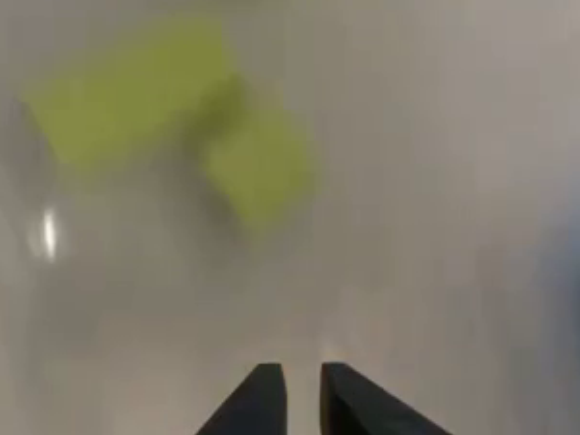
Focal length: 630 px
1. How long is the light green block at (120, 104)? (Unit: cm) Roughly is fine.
Best guess, 6cm.
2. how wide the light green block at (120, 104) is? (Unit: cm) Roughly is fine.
Just about 3cm.
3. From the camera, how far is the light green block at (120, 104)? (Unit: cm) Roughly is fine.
Its depth is about 18cm.
